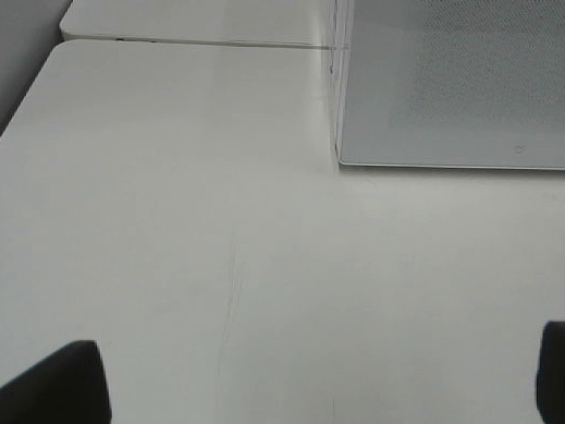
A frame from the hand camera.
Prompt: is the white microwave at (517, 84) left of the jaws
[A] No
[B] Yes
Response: A

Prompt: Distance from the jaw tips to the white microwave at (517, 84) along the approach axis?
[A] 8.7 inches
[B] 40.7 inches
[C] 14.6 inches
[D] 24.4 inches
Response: C

